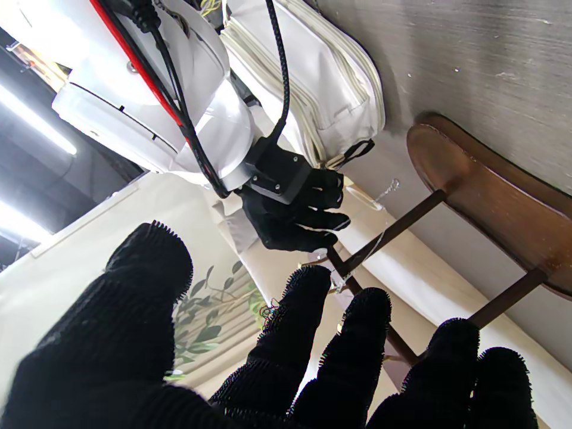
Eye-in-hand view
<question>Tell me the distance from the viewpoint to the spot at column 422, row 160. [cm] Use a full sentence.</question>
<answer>From the lens, the spot at column 422, row 160 is about 38 cm away.</answer>
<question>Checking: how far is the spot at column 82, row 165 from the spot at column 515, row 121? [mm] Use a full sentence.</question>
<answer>From the spot at column 82, row 165 to the spot at column 515, row 121 it is 3446 mm.</answer>
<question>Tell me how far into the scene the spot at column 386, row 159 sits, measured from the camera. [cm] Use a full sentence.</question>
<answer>The z-distance from the camera to the spot at column 386, row 159 is 50 cm.</answer>
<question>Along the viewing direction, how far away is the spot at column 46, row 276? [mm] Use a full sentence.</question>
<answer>The spot at column 46, row 276 has a depth from the camera of 823 mm.</answer>
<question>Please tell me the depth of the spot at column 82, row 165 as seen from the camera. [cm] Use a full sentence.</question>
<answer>The estimated depth of the spot at column 82, row 165 from the camera is 304 cm.</answer>
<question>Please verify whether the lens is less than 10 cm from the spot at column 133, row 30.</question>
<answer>no</answer>
